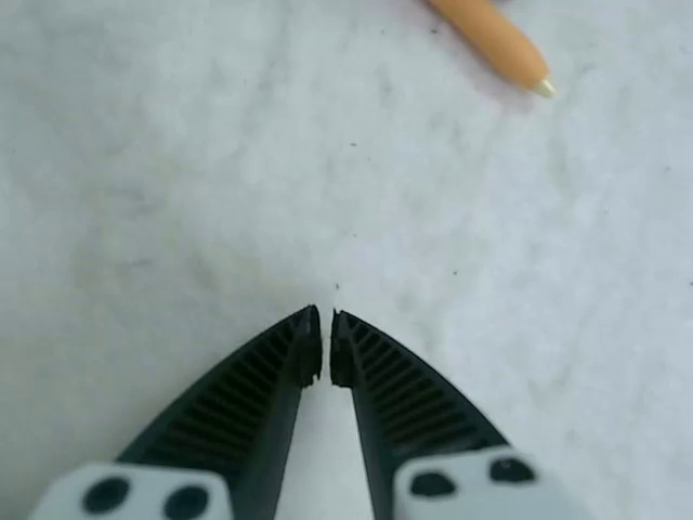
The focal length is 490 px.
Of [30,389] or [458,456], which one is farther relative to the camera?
[30,389]

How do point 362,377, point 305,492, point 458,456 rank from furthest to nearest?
point 305,492 → point 362,377 → point 458,456

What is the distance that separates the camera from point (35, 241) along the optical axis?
142mm

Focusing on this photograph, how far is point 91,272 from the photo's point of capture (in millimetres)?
143

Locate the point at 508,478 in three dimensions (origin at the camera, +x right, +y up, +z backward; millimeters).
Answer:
(24, -35, -78)

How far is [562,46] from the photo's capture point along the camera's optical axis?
6.30 inches

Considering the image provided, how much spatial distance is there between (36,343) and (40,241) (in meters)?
0.030

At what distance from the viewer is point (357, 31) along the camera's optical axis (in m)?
0.157

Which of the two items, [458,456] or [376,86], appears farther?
[376,86]

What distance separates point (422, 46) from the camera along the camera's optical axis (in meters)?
0.158

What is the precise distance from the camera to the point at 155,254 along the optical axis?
145 mm

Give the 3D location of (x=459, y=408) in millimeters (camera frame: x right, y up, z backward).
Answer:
(19, -28, -93)

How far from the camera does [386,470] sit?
0.272 ft

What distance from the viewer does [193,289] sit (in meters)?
0.144

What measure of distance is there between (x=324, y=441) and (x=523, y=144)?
0.363 ft

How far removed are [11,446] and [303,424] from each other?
8.2 centimetres

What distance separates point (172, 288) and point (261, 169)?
0.146 ft

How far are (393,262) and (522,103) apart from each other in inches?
2.64

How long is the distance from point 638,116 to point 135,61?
16.1 cm

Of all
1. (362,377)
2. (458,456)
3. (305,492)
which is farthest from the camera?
(305,492)

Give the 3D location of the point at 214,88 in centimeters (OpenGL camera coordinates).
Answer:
(-4.4, 5.3, -15.2)

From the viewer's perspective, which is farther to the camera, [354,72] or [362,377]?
[354,72]

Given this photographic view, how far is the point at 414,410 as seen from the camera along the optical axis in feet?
0.308
